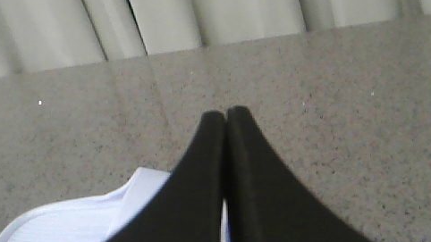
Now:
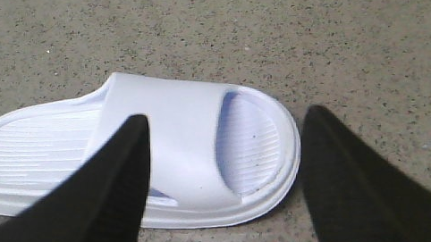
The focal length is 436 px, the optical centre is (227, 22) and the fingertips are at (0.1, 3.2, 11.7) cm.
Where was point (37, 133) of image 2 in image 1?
[63, 227]
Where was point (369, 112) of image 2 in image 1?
[370, 213]
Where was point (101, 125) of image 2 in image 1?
[120, 216]
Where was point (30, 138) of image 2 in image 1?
[57, 231]
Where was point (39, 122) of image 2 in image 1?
[66, 217]
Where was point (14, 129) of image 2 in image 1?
[43, 222]
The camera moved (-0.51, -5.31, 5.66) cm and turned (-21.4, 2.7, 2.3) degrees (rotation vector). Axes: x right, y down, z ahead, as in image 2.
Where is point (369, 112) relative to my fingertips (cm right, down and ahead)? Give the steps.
In image 1: (370, 213)
Lens distortion: small
Corrected for the turn = (370, 213) rotated by (21.4, -2.7, -2.3) degrees = (341, 33)
Disparity in y = 33 - 112 = -79 px
Pixels from centre = 33 - 22 = 11 px
Depth = (focal length * move down - pixels from centre * move ahead) / disparity = (436 * (-5.31) - 11 * 5.66) / (-79) = (-2315.16 - 62.26) / (-79) = -2377.42 / (-79) = 30.1 cm
Right of the camera = (x - centre x) * depth / focal length = (369 - 227) * 30.1 / 436 = 9.8 cm
Down from the camera = (y - centre y) * depth / focal length = (112 - 22) * 30.1 / 436 = 6.2 cm
Offset = (right, down, depth) - fingertips = (9.8, 6.2, 30.1) - (0.1, 3.2, 11.7) = (9.7, 3.0, 18.4) cm
Between the fingers? no
